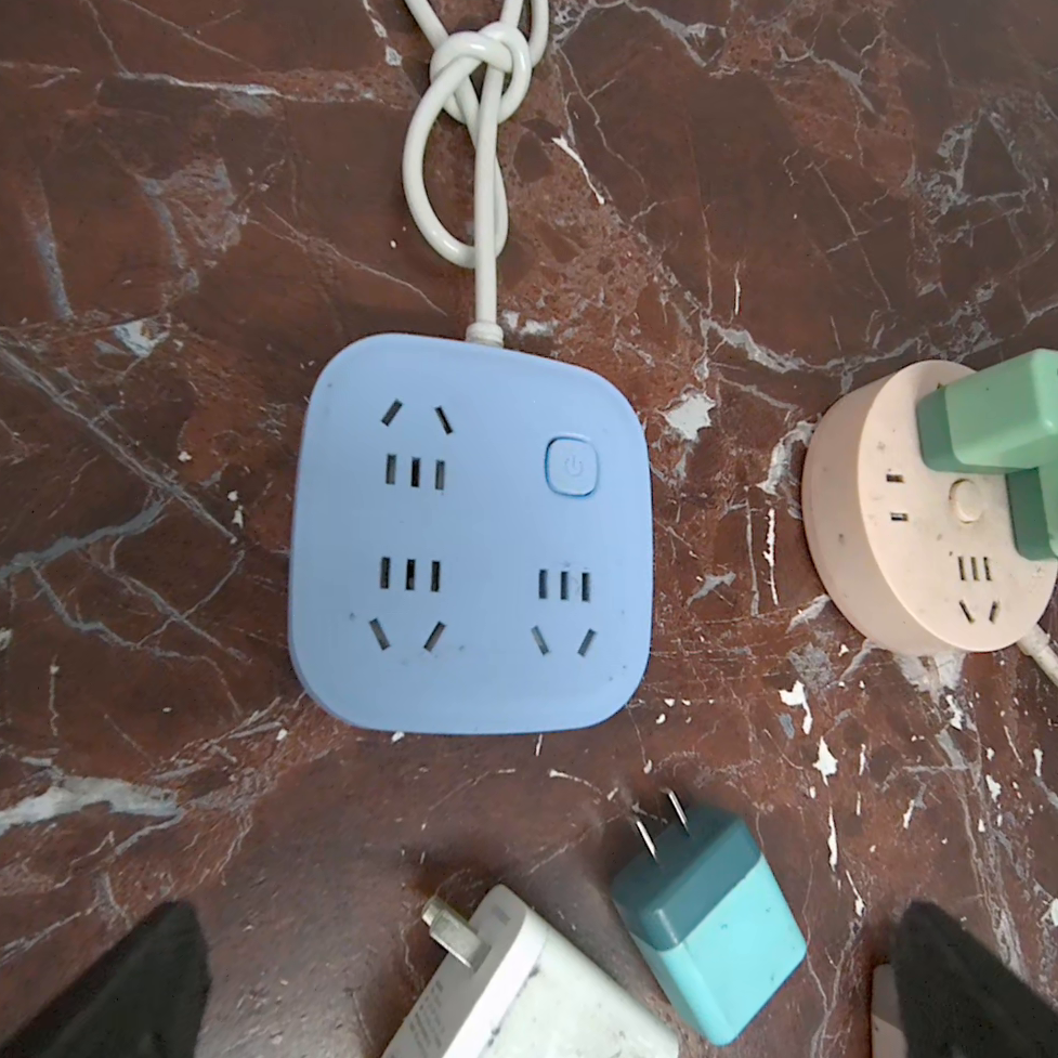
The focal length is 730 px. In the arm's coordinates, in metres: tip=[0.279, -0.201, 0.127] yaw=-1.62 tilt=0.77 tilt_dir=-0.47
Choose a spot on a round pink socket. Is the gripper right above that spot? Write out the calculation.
Round pink socket: at (904, 561)
Going straight down, the gripper lands at: (387, 825)
Gap right in the image ≈ 0.165 m
Gap up in the image ≈ 0.074 m
Image right, in the arm's axes = (cos(yaw), sin(yaw)) = (cos(-1.62), sin(-1.62)) = (-0.049, -0.999)
Image up, in the arm's axes = (-sin(yaw), cos(yaw)) = (0.999, -0.049)
Move = gap right · image right + gap up · image up = 0.165 · (-0.049, -0.999) + 0.074 · (0.999, -0.049) = (0.066, -0.168) m
Target = tip + move = (0.279, -0.201) + (0.066, -0.168) = (0.345, -0.369) m
Distance to move = √(0.066² + (-0.168)²) = 0.180 m
Lined up (within 0.02 m)? 0.180 ≥ 0.02, so no
